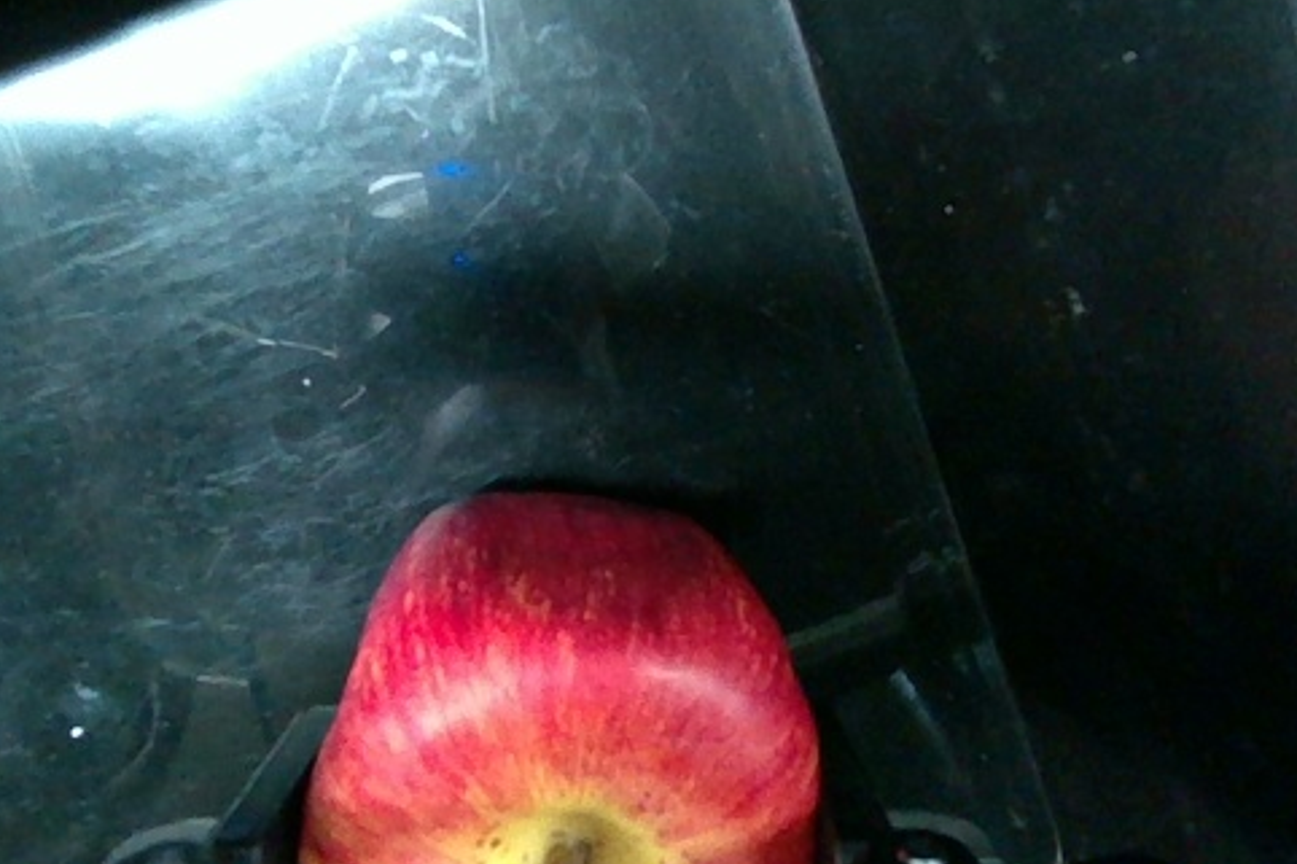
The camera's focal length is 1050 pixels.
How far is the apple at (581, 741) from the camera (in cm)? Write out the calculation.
Physical size ≈ 5.7 cm
Opposite edges: (326, 741), (816, 741)
Size in pixels = 816 − 326 = 490 px
Distance from the camera = focal length × physical size / size in pixels = 1050 × 5.7 / 490 = 12.2 cm
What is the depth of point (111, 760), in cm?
17.4
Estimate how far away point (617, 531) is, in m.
0.144
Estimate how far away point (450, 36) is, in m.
0.159
